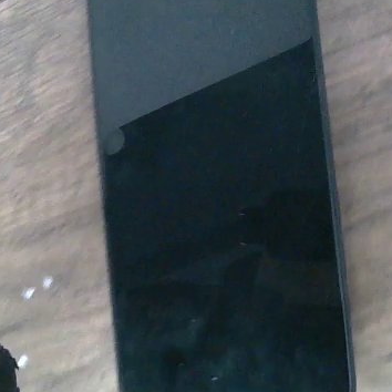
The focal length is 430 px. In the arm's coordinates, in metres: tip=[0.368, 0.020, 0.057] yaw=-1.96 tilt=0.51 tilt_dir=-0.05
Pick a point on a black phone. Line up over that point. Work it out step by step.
Black phone: pixel (217, 183)
Spot straight below the gripper: (236, 336)
Offset right in the picture: about -0.006 m
Offset up in the picture: about 0.045 m
Picture right, in the arm's axes = (cos(yaw), sin(yaw)) = (cos(-1.96), sin(-1.96)) = (-0.379, -0.925)
Picture up, in the arm's axes = (-sin(yaw), cos(yaw)) = (0.925, -0.379)
Move = offset right * picture right + offset up * picture up = -0.006 * (-0.379, -0.925) + 0.045 * (0.925, -0.379) = (0.044, -0.012) m
Target = tip + move = (0.368, 0.020) + (0.044, -0.012) = (0.412, 0.008) m
Distance to move = sqrt(0.044^2 + (-0.012)^2) = 0.046 m
Lined up to begin with (within 0.02 m)? 0.046 >= 0.02, so no
